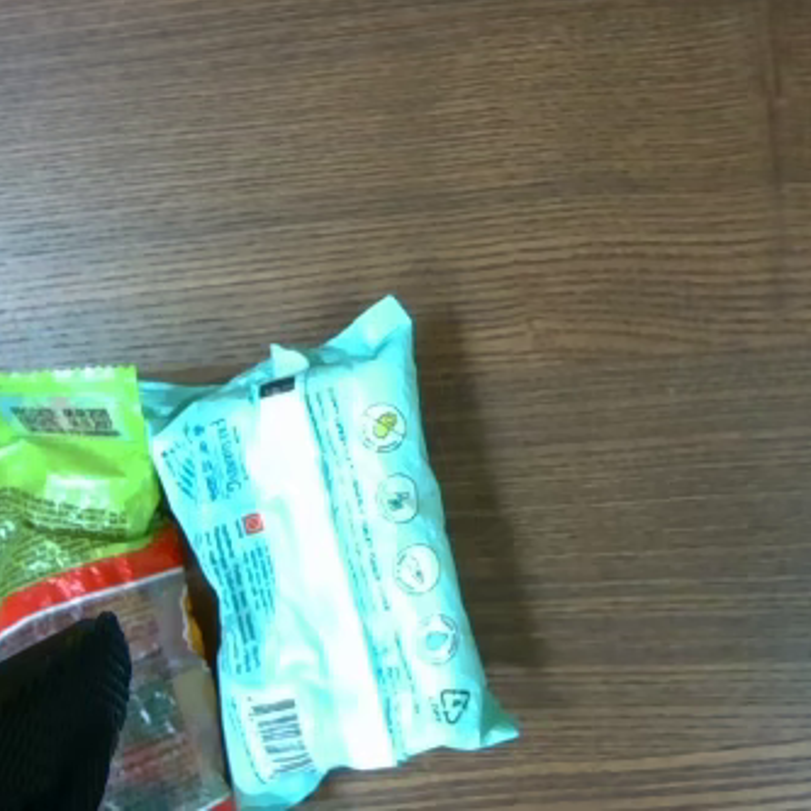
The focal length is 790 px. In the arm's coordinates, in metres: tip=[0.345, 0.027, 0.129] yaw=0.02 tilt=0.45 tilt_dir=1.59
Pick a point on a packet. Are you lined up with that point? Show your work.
Packet: at (300, 483)
Where the gripper would land: (508, 500)
Error right in the picture ≈ -0.054 m
Error up in the picture ≈ 0.007 m
Picture right, in the arm's axes = (cos(yaw), sin(yaw)) = (cos(0.02), sin(0.02)) = (1.000, 0.020)
Picture up, in the arm's axes = (-sin(yaw), cos(yaw)) = (-0.020, 1.000)
Move = error right × picture right + error up × picture up = -0.054 × (1.000, 0.020) + 0.007 × (-0.020, 1.000) = (-0.054, 0.006) m
Goal = tip + move = (0.345, 0.027) + (-0.054, 0.006) = (0.291, 0.033) m
Length of the move = √((-0.054)² + 0.006²) = 0.054 m
Lined up (within 0.02 m)? 0.054 ≥ 0.02, so no
